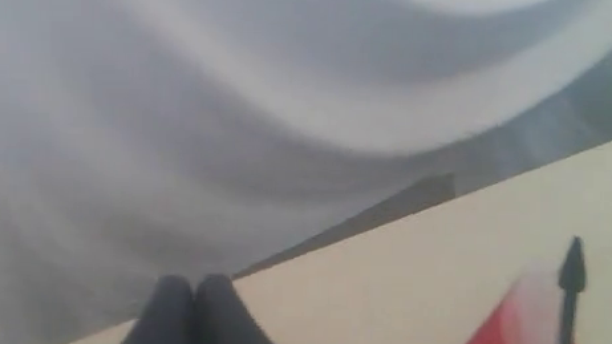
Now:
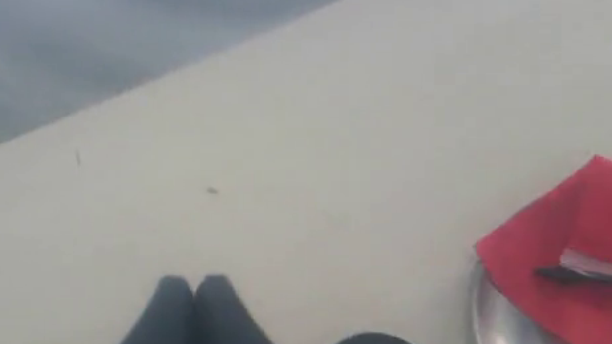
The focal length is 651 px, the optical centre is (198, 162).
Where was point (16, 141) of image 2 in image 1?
[109, 334]
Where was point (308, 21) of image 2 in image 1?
[386, 236]
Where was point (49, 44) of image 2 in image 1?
[114, 220]
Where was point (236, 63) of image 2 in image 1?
[321, 272]
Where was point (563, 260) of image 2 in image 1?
out of view
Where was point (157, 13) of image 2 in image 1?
[215, 198]
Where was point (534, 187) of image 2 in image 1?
out of view
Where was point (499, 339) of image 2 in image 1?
out of view
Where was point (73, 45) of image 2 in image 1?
[135, 222]
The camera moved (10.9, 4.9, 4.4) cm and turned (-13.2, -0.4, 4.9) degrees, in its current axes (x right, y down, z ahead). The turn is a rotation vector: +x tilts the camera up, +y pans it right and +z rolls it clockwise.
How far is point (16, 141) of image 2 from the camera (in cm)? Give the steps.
In image 1: (109, 334)
Lens distortion: small
Without the rotation = (109, 334) rotated by (13.2, 0.4, -4.9) degrees = (125, 187)
Disparity in x = 125 - 16 = 109 px
Pixels from centre = 125 - 198 = -73 px
Depth = (focal length · move right - pixels from centre · move ahead) / disparity = (651 · 10.9 - (-73) · 4.4) / 109 = (7095.9 - (-321.2)) / 109 = 7417.1 / 109 = 68.0 cm
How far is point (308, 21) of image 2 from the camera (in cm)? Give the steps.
In image 1: (386, 236)
Lens distortion: small
Without the rotation = (386, 236) rotated by (13.2, 0.4, -4.9) degrees = (391, 69)
Disparity in x = 391 - 308 = 83 px
Pixels from centre = 391 - 198 = 193 px
Depth = (focal length · move right - pixels from centre · move ahead) / disparity = (651 · 10.9 - 193 · 4.4) / 83 = (7095.9 - 849.2) / 83 = 6246.7 / 83 = 75.3 cm
